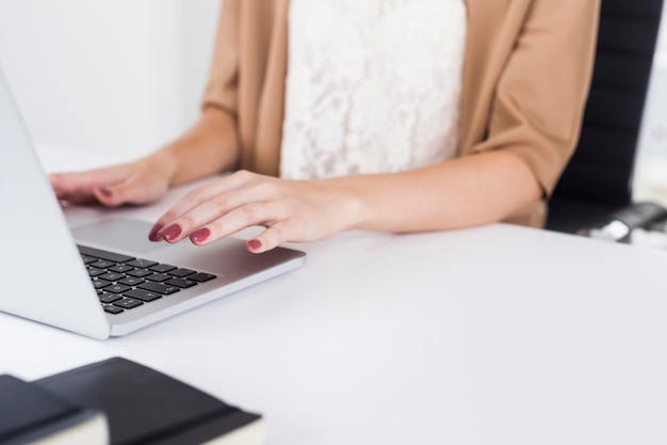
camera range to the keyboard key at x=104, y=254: 4.1 ft
